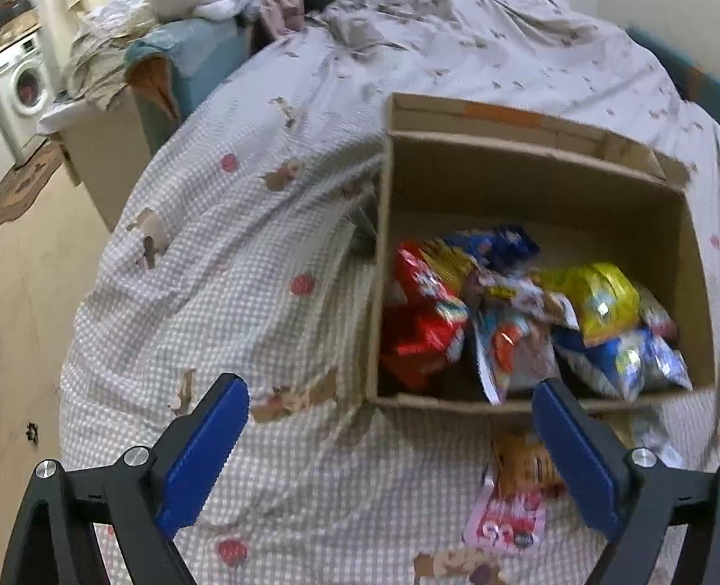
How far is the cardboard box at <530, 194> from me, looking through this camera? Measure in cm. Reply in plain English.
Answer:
Looks like 28.8 cm.
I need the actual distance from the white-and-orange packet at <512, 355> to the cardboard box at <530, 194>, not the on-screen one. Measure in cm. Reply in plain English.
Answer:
My estimate is 14.3 cm.
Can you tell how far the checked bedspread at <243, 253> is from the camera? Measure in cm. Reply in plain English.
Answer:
Close to 35.2 cm.
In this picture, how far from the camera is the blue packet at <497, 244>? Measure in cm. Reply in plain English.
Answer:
It's 27.3 cm away.
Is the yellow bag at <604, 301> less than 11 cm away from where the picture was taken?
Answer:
Nope
